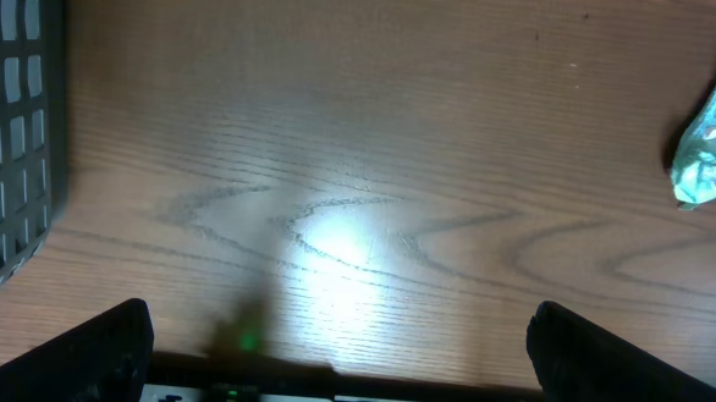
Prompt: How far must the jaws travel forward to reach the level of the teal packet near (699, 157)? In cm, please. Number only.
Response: 20.8

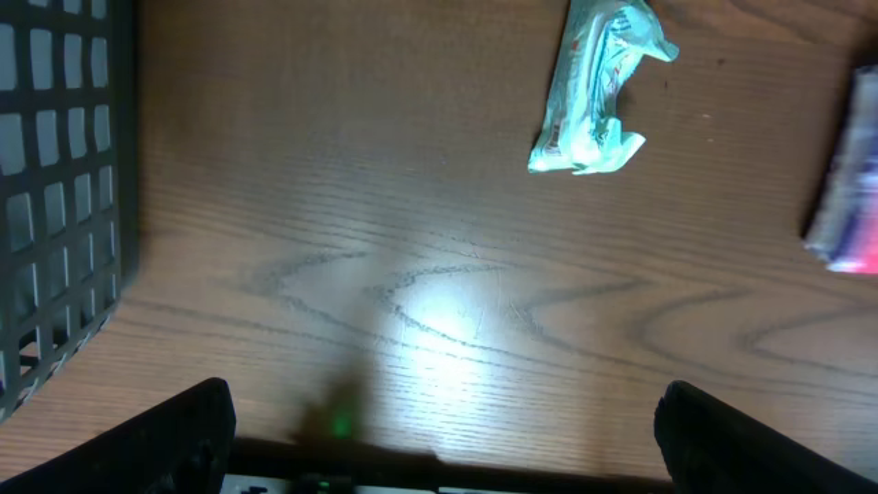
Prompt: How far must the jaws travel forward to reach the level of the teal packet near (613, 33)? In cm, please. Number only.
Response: 20.4

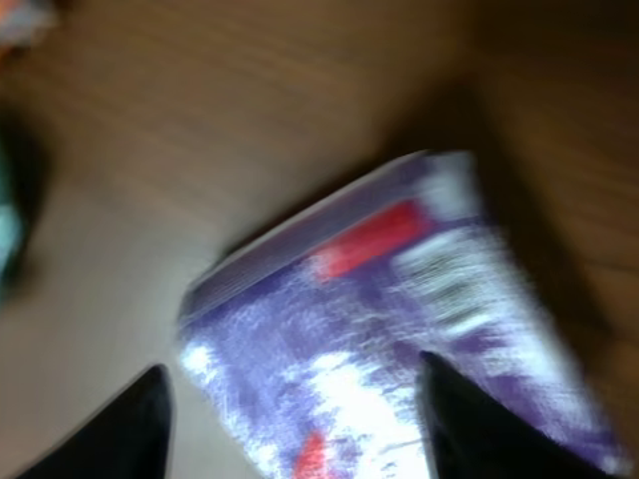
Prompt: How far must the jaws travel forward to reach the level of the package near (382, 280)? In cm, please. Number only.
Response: 5.2

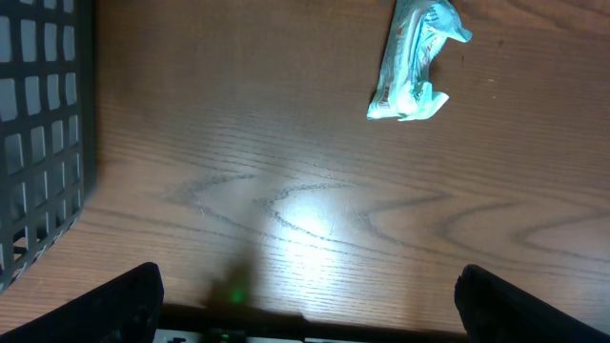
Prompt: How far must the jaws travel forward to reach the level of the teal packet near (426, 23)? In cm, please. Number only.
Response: 20.3

